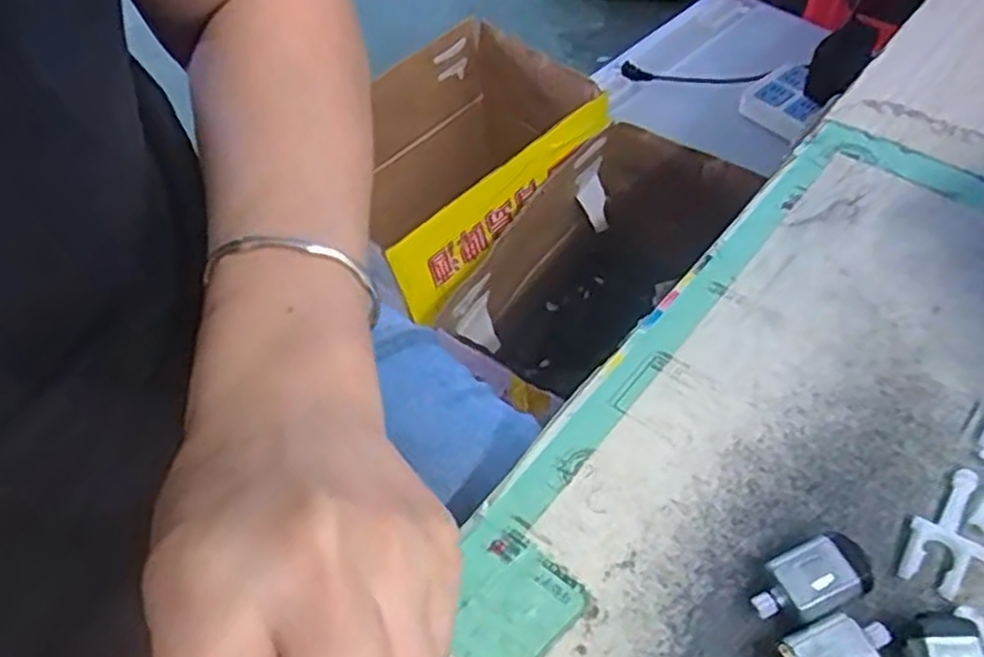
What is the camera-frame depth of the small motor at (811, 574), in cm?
21.9
